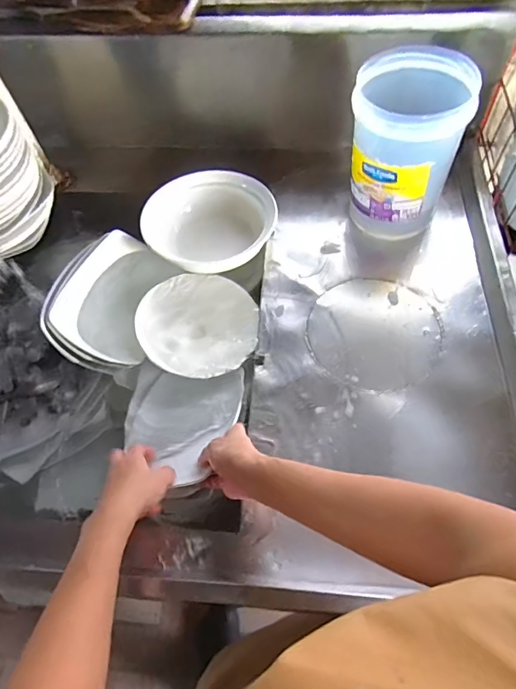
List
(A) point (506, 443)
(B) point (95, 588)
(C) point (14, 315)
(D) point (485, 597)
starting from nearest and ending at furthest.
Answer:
1. (D) point (485, 597)
2. (B) point (95, 588)
3. (A) point (506, 443)
4. (C) point (14, 315)

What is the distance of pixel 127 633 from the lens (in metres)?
1.146

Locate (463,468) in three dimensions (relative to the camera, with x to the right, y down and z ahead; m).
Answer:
(0.256, 0.155, 0.555)

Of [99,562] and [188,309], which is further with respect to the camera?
[188,309]

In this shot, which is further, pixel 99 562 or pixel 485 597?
pixel 99 562

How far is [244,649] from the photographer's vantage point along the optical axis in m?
0.692

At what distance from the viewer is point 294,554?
1.675 ft

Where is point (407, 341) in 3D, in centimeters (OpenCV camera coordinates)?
(22.0, -0.4, 65.5)

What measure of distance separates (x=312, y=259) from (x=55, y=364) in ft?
1.474

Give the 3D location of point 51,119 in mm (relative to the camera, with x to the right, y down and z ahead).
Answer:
(-385, -418, 830)

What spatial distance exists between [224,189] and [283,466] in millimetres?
517

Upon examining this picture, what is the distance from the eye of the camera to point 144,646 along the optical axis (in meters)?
1.139

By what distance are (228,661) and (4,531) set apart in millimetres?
397

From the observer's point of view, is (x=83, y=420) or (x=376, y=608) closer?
(x=376, y=608)

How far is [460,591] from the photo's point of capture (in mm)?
249

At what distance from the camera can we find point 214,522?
1.767 feet

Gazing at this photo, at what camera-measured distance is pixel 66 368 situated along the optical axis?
715 millimetres

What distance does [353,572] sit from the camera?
1.583 ft

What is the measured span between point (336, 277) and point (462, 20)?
0.407 metres

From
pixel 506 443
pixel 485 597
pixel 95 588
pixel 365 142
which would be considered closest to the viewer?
pixel 485 597

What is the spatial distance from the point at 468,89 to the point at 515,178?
0.163 metres

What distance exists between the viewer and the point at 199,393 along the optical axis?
0.658 m

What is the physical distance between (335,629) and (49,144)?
93.0 centimetres
